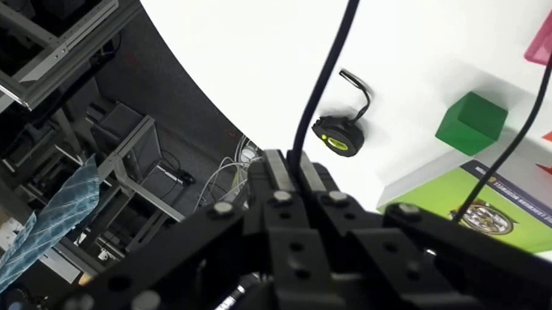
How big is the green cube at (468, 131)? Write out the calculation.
Physical size ≈ 7.1 cm
Opposite edges: (459, 150), (486, 99)
Size in the image = √((486 - 459)² + (150 - 99)²) = 58 px
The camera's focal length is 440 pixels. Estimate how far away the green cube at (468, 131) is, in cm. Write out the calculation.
Distance = focal length · physical size / size in the image = 440 · 7.1 / 58 = 53.9 cm
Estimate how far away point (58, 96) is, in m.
3.73
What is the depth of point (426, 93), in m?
0.61
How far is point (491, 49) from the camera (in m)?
0.50
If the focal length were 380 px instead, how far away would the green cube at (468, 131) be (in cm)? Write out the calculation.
Distance = focal length · physical size / size in the image = 380 · 7.1 / 58 = 46.5 cm
